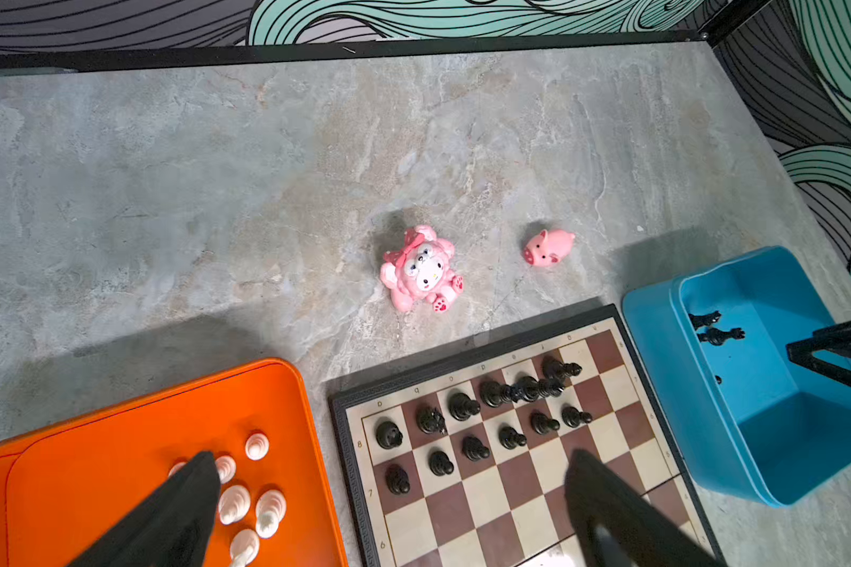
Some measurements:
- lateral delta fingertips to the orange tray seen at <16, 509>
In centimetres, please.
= left by 22.7
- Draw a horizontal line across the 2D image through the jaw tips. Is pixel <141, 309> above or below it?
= above
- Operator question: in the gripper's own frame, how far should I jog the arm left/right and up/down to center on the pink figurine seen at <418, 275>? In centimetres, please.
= right by 2.4, down by 5.4
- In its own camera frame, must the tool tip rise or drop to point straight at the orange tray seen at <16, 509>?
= down
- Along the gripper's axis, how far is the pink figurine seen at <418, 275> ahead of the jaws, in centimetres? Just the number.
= 19.3
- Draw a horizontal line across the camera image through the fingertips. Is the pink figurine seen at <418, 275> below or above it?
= above
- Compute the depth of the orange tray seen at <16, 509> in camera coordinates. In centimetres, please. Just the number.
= 21.8
